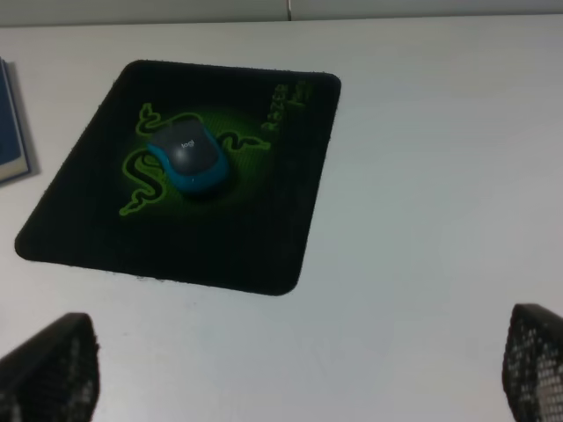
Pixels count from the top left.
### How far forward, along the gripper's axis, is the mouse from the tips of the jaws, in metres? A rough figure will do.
About 0.35 m

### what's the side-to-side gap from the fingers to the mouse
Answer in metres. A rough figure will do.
Left 0.07 m

